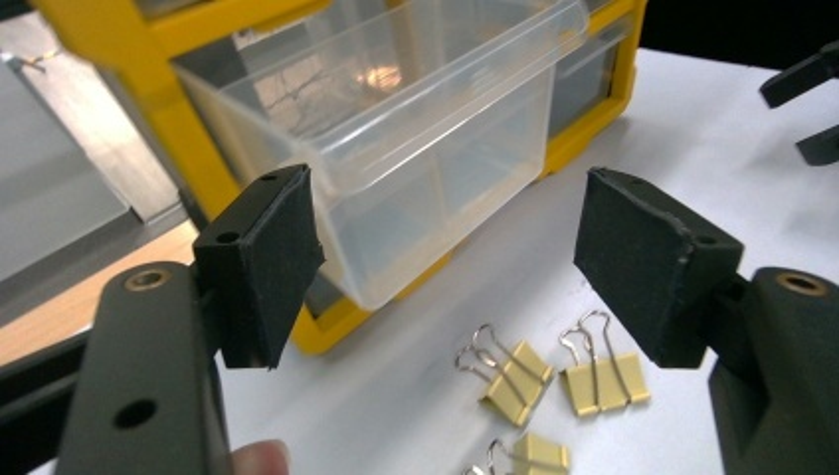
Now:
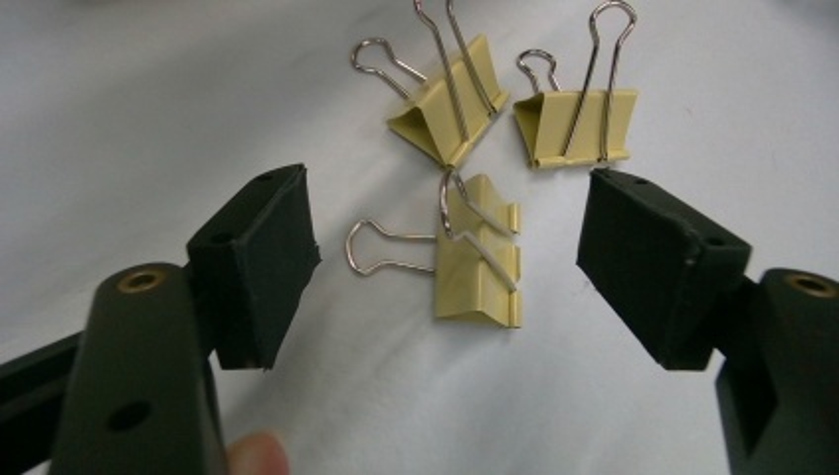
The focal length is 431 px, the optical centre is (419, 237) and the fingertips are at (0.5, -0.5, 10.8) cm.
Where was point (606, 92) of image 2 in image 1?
[610, 358]
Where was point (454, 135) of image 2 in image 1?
[516, 404]
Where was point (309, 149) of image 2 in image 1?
[431, 422]
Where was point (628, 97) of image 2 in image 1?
[631, 357]
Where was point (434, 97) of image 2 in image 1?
[497, 387]
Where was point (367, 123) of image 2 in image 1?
[467, 402]
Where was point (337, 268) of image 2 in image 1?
out of view
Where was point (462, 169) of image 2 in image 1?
[527, 425]
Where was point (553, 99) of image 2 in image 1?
[573, 373]
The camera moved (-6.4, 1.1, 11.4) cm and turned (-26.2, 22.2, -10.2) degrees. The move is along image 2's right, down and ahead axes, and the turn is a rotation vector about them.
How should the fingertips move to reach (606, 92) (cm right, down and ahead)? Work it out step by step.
Same point in image 1: (610, 358)
Lens distortion: small
With the camera's turn undone = (610, 358) rotated by (26.2, -22.2, 10.2) degrees = (423, 168)
Shift in x = 423 − 606 = -183 px
Pixels from centre = 423 − 419 = 4 px
Depth = (focal length × move right − pixels from centre × move ahead) ÷ shift = (431 × (-6.4) − 4 × 11.4) ÷ (-183) = (-2758.4 − 45.6) ÷ (-183) = -2804 ÷ (-183) = 15.3 cm
Right of the camera = (x − centre x) × depth ÷ focal length = (606 − 419) × 15.3 ÷ 431 = 6.6 cm
Down from the camera = (y − centre y) × depth ÷ focal length = (92 − 237) × 15.3 ÷ 431 = -5.1 cm
From the fingertips = (right, down, depth) − fingertips = (6.6, -5.1, 15.3) − (0.5, -0.5, 10.8) = (6.1, -4.6, 4.5) cm
Between the fingers? no
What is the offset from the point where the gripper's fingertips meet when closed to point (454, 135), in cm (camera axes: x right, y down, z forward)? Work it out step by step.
Same point in image 1: (516, 404)
Lens distortion: small
With the camera's turn undone = (516, 404) rotated by (26.2, -22.2, 10.2) degrees = (332, 196)
Shift in x = 332 − 454 = -122 px
Pixels from centre = 332 − 419 = -87 px
Depth = (focal length × move right − pixels from centre × move ahead) ÷ shift = (431 × (-6.4) − (-87) × 11.4) ÷ (-122) = (-2758.4 − (-991.8)) ÷ (-122) = -1766.6 ÷ (-122) = 14.5 cm
Right of the camera = (x − centre x) × depth ÷ focal length = (454 − 419) × 14.5 ÷ 431 = 1.2 cm
Down from the camera = (y − centre y) × depth ÷ focal length = (135 − 237) × 14.5 ÷ 431 = -3.4 cm
From the fingertips = (right, down, depth) − fingertips = (1.2, -3.4, 14.5) − (0.5, -0.5, 10.8) = (0.7, -2.9, 3.7) cm
Between the fingers? no
